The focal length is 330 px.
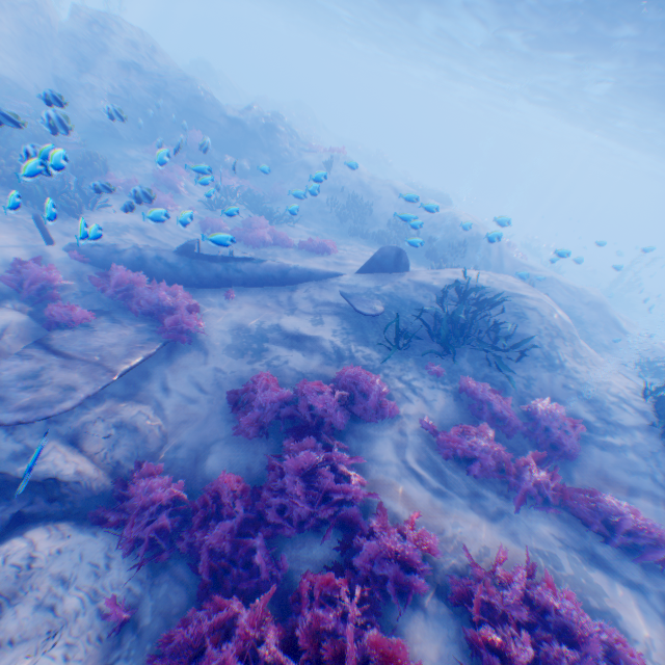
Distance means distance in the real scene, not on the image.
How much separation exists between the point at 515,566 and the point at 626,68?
2773cm

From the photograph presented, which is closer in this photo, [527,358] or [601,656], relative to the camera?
[601,656]

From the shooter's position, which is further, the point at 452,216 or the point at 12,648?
the point at 452,216

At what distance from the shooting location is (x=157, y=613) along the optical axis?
177 inches

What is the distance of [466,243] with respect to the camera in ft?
56.1

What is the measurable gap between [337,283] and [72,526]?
326 inches

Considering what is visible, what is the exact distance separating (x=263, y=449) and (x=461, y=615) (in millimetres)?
3910

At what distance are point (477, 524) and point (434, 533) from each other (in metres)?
1.06

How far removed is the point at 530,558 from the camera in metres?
5.06

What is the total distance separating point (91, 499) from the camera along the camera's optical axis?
5.73 m

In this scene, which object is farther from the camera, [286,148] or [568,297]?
[286,148]

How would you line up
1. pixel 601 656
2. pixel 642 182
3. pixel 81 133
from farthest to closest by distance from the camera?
pixel 642 182, pixel 81 133, pixel 601 656

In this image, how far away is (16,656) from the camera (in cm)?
403

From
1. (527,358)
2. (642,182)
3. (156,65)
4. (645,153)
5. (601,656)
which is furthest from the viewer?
(642,182)

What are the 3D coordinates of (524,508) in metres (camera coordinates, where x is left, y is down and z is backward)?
(-3.38, 3.10, -5.86)

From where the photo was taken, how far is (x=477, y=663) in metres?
3.94

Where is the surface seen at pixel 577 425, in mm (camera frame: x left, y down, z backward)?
(-5313, 2019, -7219)

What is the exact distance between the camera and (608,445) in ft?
23.6

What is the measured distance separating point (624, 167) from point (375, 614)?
262ft

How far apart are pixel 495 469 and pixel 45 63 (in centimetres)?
2675

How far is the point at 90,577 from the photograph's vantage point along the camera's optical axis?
186 inches

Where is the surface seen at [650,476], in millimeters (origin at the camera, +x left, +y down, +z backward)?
(-6514, 2943, -6801)

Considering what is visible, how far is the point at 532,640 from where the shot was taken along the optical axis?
3914mm
